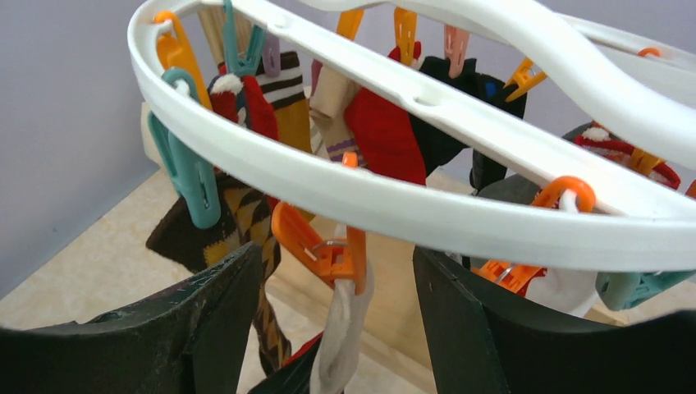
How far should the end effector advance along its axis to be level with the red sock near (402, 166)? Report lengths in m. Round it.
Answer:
0.23
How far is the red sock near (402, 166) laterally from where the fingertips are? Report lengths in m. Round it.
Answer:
0.07 to the right
